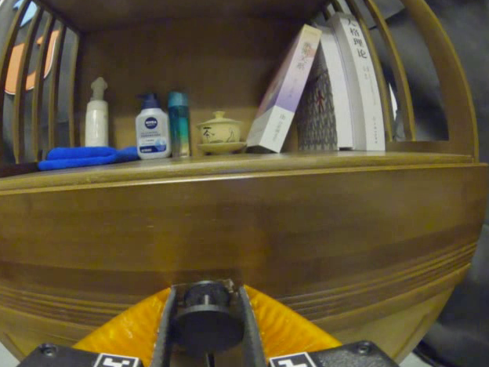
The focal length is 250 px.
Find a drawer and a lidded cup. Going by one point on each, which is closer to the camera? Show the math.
Drawer: pixel (204, 258), depth ≈ 14.4 cm
Lidded cup: pixel (219, 130), depth ≈ 40.4 cm
Depths: 14.4 < 40.4
Answer: drawer
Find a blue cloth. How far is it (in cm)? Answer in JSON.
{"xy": [81, 157], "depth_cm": 34.6}
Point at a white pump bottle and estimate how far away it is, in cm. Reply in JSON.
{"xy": [96, 114], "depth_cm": 42.6}
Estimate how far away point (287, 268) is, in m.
0.147
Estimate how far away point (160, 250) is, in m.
0.143
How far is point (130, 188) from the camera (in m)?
0.135
